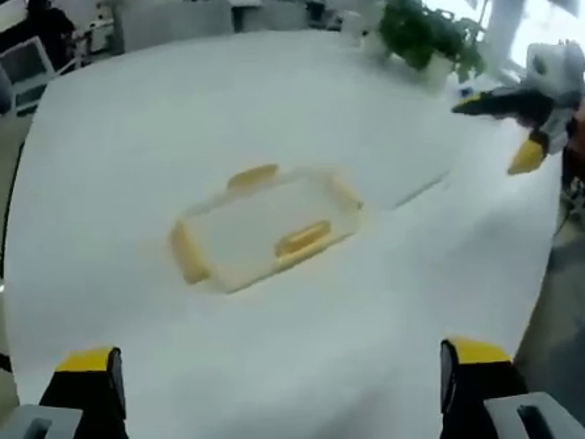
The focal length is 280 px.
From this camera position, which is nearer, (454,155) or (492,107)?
(492,107)

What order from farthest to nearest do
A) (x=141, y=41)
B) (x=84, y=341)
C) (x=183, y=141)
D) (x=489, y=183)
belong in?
(x=141, y=41), (x=489, y=183), (x=183, y=141), (x=84, y=341)

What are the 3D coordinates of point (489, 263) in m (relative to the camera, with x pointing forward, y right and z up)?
(0.289, 0.253, -0.056)

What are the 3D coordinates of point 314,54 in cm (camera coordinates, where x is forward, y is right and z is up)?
(76.9, 7.4, 51.9)

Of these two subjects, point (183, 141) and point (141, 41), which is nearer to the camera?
point (183, 141)

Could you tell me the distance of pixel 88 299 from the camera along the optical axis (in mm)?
204

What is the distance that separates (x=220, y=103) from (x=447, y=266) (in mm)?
445

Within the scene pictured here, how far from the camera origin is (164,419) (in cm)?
15.3

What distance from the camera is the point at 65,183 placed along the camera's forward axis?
0.969ft

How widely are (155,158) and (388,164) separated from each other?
333 millimetres

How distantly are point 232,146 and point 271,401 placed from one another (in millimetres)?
318

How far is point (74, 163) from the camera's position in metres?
0.323

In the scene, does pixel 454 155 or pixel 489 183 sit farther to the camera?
pixel 454 155

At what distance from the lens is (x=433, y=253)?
0.291m

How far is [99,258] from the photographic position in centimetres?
23.4

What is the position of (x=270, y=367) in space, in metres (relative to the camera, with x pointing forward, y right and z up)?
(0.196, -0.017, -0.115)

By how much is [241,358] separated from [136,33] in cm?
104.6

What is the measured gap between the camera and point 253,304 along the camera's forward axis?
230mm

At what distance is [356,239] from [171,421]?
0.246 metres

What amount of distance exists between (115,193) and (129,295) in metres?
0.145

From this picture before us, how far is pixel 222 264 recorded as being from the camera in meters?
0.250

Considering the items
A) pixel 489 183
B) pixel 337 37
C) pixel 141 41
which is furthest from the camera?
pixel 337 37

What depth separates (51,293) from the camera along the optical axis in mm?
196
